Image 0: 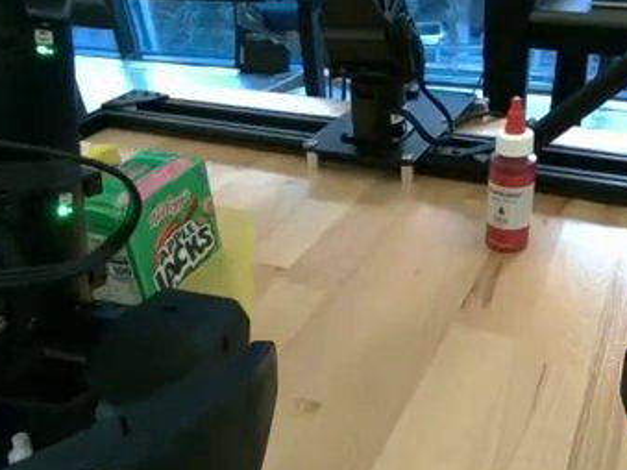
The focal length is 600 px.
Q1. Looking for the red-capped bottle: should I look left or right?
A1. right

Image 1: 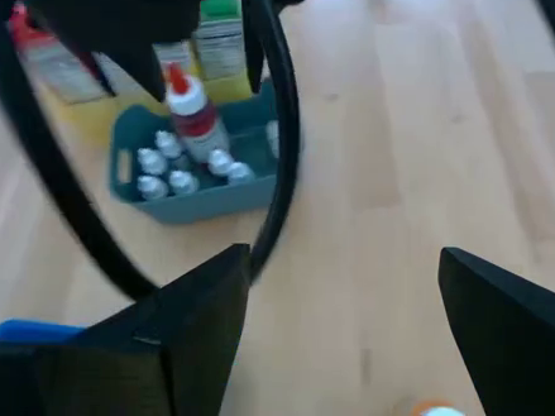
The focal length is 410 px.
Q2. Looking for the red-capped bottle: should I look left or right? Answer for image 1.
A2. left

